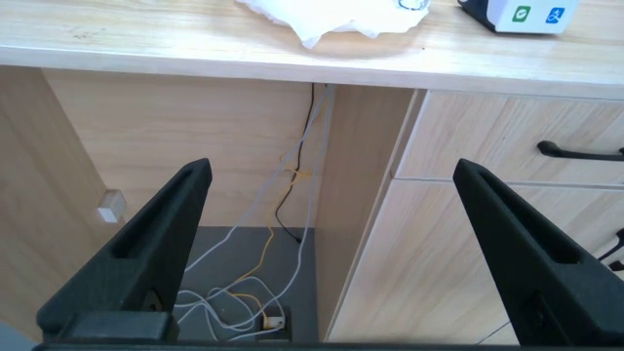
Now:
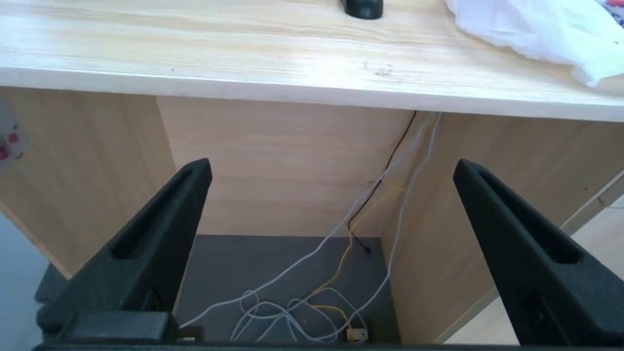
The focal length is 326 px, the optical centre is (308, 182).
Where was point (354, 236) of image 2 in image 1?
[282, 226]
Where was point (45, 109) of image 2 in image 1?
out of view
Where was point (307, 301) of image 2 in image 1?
[228, 290]
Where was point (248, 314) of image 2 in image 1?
hidden
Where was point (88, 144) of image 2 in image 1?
out of view
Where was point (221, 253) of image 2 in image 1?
hidden
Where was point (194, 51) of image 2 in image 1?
out of view
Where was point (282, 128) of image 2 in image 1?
[180, 116]
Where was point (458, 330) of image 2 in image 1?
[338, 314]
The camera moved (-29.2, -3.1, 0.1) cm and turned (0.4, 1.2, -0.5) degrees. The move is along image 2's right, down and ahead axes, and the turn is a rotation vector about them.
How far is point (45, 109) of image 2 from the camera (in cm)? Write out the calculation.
Match in image 1: out of view, so can't triangulate
Depth by eye ≈ 45.2 cm
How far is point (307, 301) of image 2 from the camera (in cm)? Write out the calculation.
Match in image 1: (228, 290)
Lens distortion: small
Without the rotation = (228, 290) rotated by (-0.4, -1.2, 0.5) degrees = (220, 292)
Parallax in x = 220 − 307 = -87 px
Pixels from centre = 220 − 308 = -88 px
Depth = (focal length × move right − pixels from centre × move ahead) / parallax = (326 × (-29.2) − (-88) × 0.1) / (-87) = (-9519.2 − (-8.8)) / (-87) = -9510.4 / (-87) = 109.3 cm
